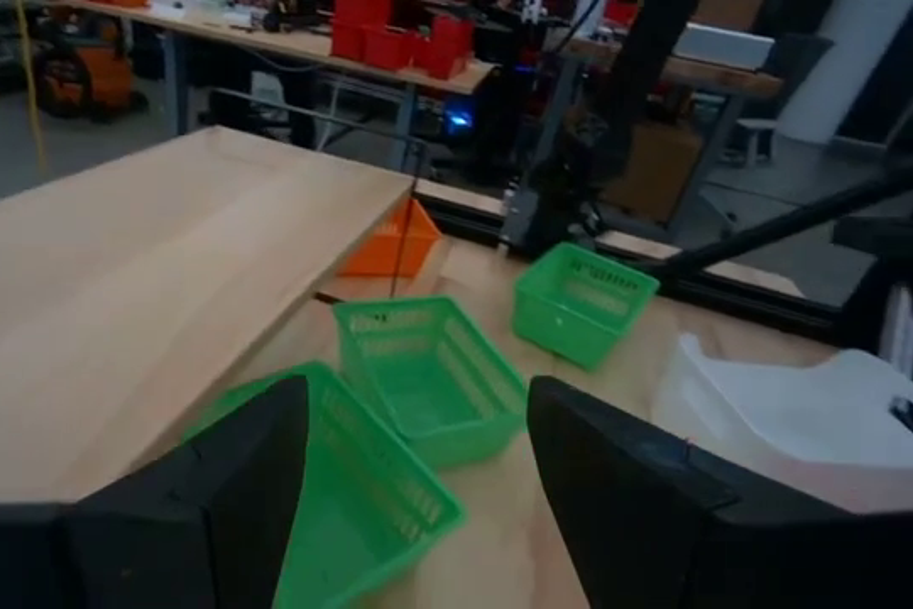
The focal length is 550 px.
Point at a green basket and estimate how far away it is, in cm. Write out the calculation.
Position in the image: (425, 366)
Edge pixels: (367, 302), (496, 452)
Span in pixels = sqrt((496 - 367)^2 + (452 - 302)^2) = 198 px
Actual span: about 16.4 cm
Distance from the camera = focal length * actual span / span in pixels = 550 * 16.4 / 198 = 45.6 cm
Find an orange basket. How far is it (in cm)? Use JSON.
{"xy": [367, 268], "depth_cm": 61.1}
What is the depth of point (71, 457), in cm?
18.5
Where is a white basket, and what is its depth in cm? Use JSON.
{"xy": [797, 422], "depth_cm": 47.5}
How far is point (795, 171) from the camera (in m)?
4.331
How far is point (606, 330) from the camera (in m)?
0.507
